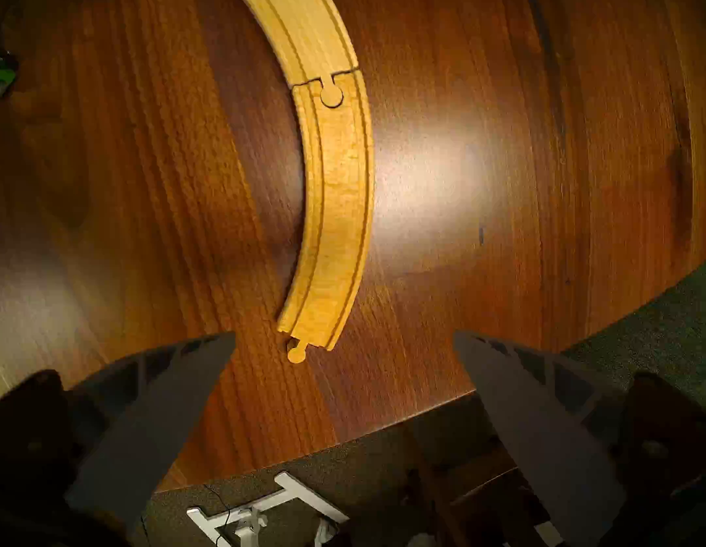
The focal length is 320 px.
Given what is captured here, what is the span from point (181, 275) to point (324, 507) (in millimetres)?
1535

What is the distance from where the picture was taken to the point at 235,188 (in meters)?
0.18

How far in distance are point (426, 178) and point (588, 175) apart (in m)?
0.14

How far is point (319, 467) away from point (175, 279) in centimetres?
133.4

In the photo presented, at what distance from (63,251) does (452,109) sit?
0.26 metres

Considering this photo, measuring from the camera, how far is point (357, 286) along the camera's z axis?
0.655 ft

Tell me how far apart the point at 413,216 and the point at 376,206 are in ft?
0.09

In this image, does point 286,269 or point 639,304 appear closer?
point 286,269

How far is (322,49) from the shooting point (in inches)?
6.02

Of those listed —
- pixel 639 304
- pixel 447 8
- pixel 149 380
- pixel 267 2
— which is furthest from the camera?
pixel 639 304

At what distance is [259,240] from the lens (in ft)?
0.62

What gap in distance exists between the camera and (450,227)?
0.702 feet

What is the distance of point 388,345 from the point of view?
23.3 cm

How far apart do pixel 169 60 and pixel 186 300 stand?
139 mm

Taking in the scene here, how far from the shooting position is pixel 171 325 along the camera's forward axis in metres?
0.19

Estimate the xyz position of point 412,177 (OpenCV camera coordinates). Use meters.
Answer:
(0.038, -0.060, 0.198)

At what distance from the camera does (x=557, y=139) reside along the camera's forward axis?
21.1cm

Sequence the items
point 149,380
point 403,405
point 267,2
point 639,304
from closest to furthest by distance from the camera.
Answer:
point 149,380 < point 267,2 < point 403,405 < point 639,304

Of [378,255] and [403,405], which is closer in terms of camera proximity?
[378,255]

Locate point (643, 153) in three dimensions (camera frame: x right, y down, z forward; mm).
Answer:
(257, -102, 233)

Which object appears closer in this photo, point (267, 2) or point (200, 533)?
point (267, 2)

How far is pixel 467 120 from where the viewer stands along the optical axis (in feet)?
0.63

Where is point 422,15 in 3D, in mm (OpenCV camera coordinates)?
(43, -154, 167)
